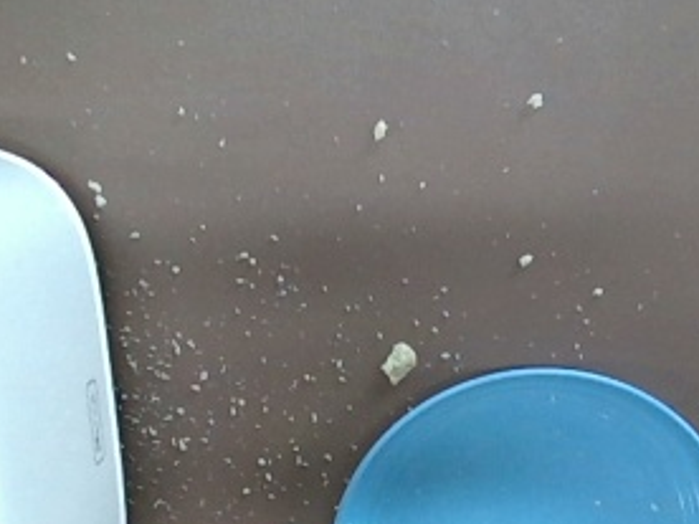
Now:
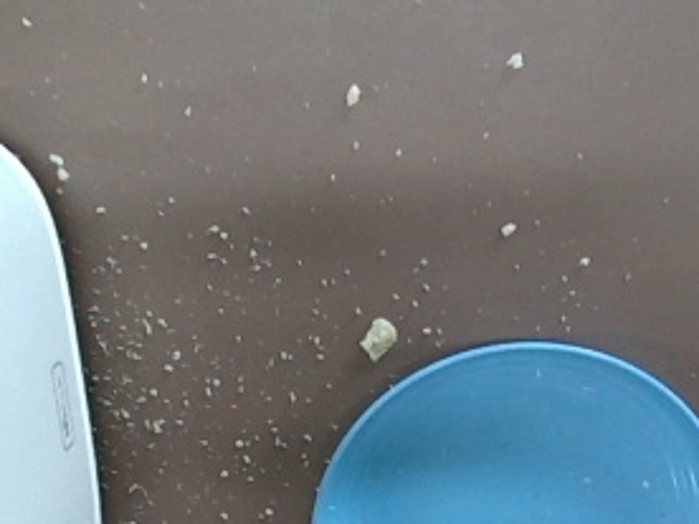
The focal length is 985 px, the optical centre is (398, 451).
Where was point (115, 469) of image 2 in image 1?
[140, 485]
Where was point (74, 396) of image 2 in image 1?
[105, 413]
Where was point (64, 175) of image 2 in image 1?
[102, 202]
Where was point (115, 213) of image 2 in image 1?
[149, 239]
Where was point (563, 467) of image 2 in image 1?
[574, 489]
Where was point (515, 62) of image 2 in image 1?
[535, 101]
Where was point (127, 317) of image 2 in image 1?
[157, 338]
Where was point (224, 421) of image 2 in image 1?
[247, 440]
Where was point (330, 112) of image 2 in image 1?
[358, 146]
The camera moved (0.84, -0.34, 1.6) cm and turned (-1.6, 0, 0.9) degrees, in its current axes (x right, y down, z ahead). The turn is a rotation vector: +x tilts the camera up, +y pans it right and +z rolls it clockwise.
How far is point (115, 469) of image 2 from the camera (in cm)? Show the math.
Same point in image 1: (140, 485)
Lens distortion: small
With the camera's turn undone = (140, 485) rotated by (1.6, 0, -0.9) degrees = (141, 462)
Disparity in x = 141 - 115 = 26 px
Pixels from centre = 141 - 398 = -257 px
Depth = (focal length * move right - pixels from centre * move ahead) / disparity = (985 * 0.84 - (-257) * 1.6) / 26 = (827.4 - (-411.2)) / 26 = 1238.6 / 26 = 47.6 cm
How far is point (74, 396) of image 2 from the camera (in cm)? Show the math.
Same point in image 1: (105, 413)
Lens distortion: small
With the camera's turn undone = (105, 413) rotated by (1.6, 0, -0.9) degrees = (104, 390)
Disparity in x = 104 - 74 = 30 px
Pixels from centre = 104 - 398 = -294 px
Depth = (focal length * move right - pixels from centre * move ahead) / disparity = (985 * 0.84 - (-294) * 1.6) / 30 = (827.4 - (-470.4)) / 30 = 1297.8 / 30 = 43.3 cm
